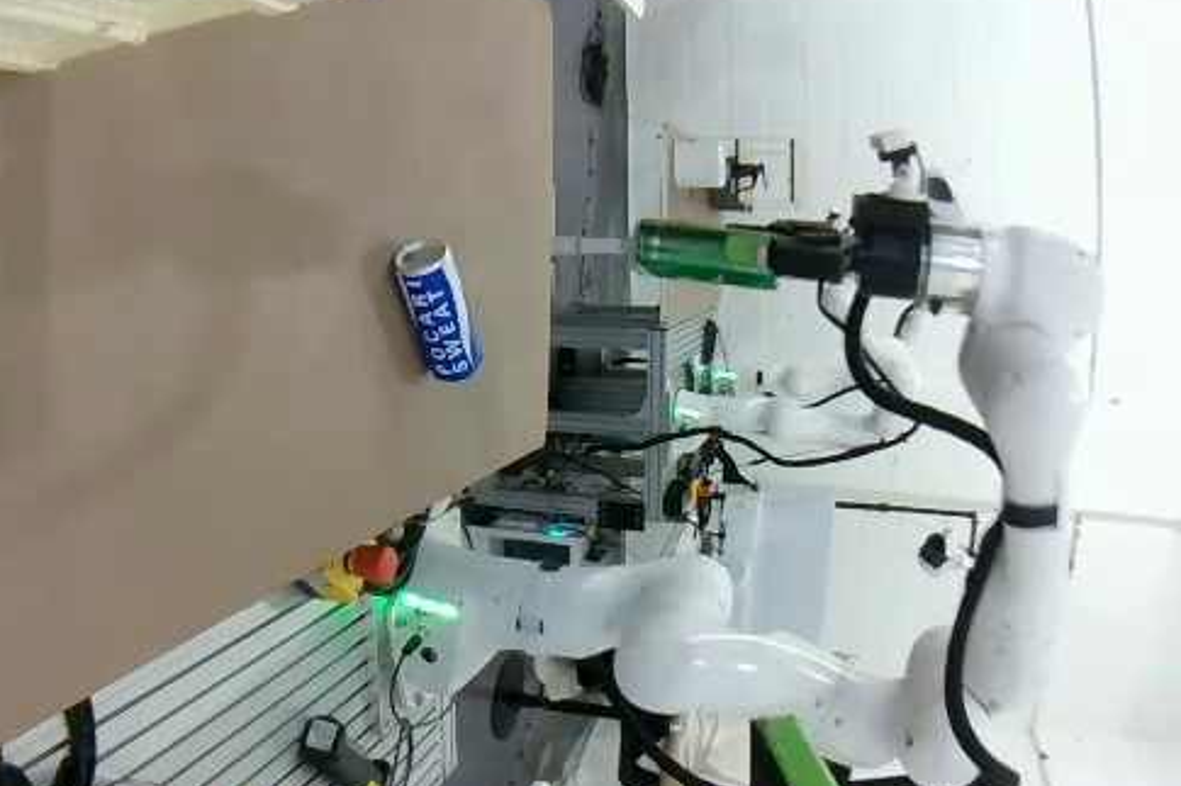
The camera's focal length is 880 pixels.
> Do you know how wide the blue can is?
Width-wise, the blue can comes in at 5.3 cm.
